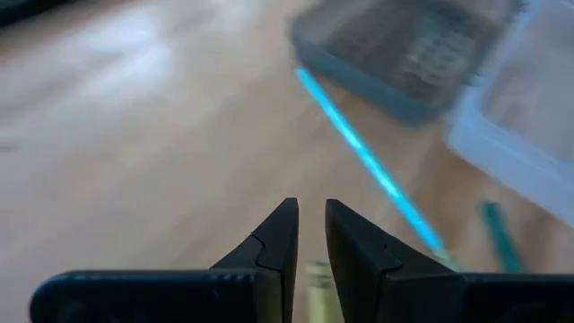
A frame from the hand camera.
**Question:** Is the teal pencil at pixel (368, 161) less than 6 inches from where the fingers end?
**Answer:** yep

